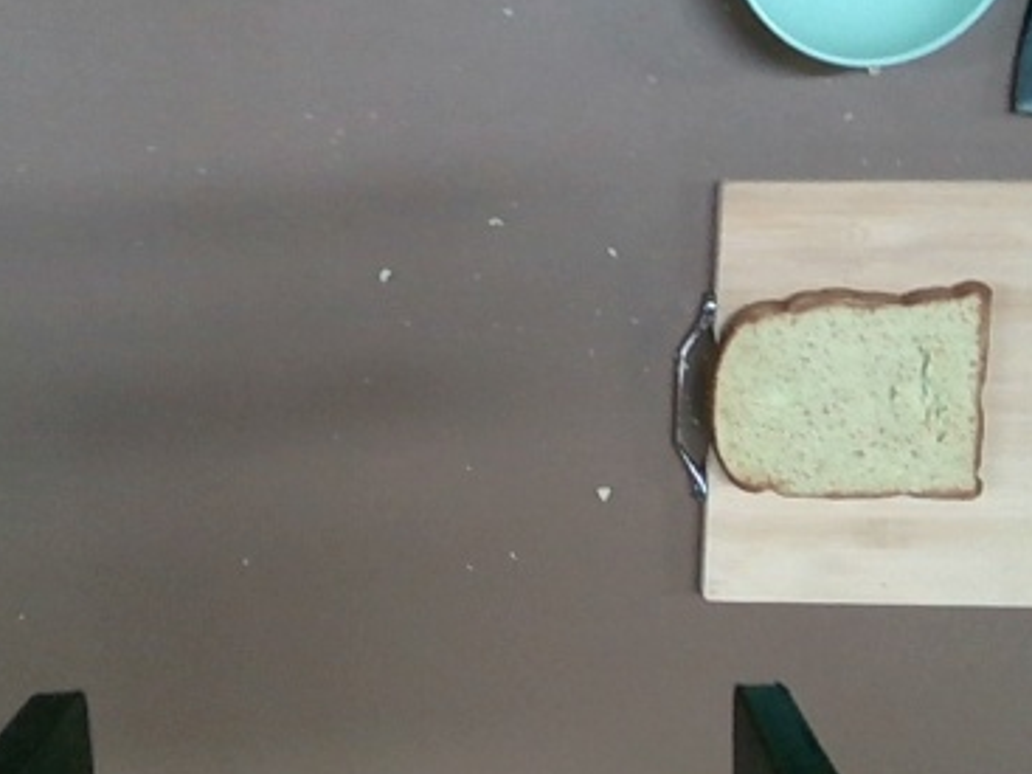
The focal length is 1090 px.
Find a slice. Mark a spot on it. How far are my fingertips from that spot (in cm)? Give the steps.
Where the fingertips would meet: at (415, 704), depth ≈ 16.4 cm
Slice: at (847, 389), depth ≈ 58.0 cm
Ahead = object depth - fingertip depth = 58.0 - 16.4 = 41.6 cm
Right of the fingertips ≈ 20.3 cm
Down from the fingertips ≈ -1.6 cm
Total distance = sqrt(ahead^2 + right^2 + down^2) = sqrt(41.6^2 + 20.3^2 + (-1.6)^2) = 46.3 cm
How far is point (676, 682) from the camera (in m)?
0.638
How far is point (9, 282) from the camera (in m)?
0.601
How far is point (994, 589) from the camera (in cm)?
60.3
